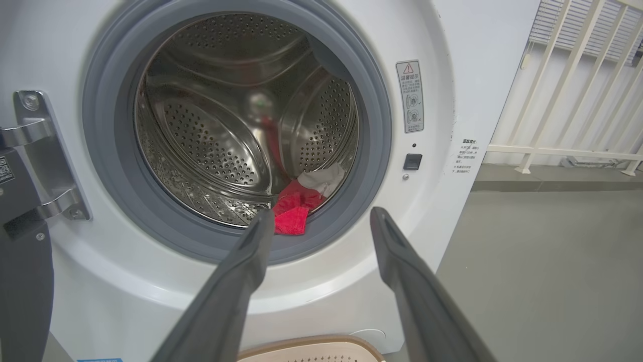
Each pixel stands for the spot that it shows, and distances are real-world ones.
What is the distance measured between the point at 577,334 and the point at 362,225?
2.570 ft

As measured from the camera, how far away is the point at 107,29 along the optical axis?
20.3 centimetres

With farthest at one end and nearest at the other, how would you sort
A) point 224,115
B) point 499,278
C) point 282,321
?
point 499,278 > point 224,115 > point 282,321

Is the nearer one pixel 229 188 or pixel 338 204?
pixel 338 204

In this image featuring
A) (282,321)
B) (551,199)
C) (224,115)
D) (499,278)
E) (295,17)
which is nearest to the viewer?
(295,17)

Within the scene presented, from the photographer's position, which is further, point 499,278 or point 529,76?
point 529,76

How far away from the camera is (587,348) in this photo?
597mm

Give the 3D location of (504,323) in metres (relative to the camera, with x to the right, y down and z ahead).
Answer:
(0.508, 0.357, 0.661)

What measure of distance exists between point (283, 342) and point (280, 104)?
513 mm

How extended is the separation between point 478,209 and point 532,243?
0.928 feet

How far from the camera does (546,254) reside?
95.0 centimetres

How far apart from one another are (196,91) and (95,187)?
0.381 meters

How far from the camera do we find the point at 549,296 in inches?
29.70

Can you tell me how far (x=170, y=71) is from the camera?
1.744 ft

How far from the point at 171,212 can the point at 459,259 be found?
0.934 meters

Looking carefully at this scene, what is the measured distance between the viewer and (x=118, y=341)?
0.359 meters

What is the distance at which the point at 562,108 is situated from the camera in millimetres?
1335

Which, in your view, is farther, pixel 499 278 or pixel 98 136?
pixel 499 278

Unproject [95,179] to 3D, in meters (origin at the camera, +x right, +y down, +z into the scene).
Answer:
(-0.248, -0.017, 0.261)

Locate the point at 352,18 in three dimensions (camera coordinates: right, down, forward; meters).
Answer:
(0.031, -0.173, 0.236)

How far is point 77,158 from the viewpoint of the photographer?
24.7 centimetres

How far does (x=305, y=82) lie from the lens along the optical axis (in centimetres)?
57.6

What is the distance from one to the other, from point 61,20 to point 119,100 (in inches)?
2.94
